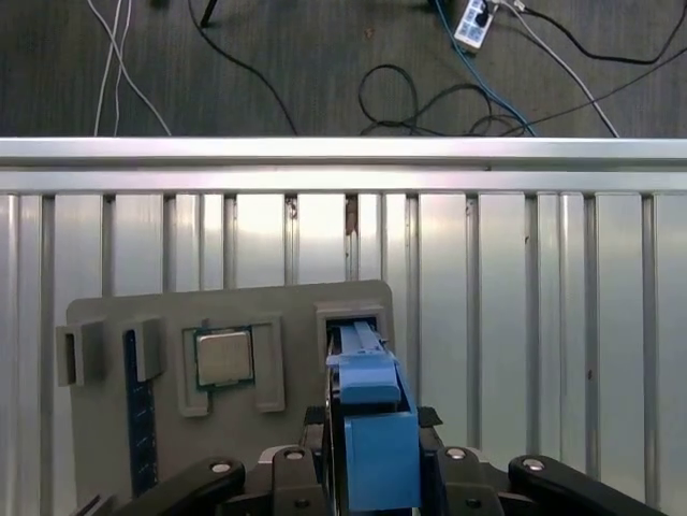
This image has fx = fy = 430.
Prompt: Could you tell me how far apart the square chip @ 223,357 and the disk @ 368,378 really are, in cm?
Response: 15.7 centimetres

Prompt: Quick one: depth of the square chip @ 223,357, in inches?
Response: 10.2 inches

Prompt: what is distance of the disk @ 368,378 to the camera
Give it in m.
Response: 0.127 metres

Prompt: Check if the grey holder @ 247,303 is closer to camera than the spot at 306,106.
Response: Yep

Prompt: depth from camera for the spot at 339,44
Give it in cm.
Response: 113.1 centimetres

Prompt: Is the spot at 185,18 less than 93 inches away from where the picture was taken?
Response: Yep

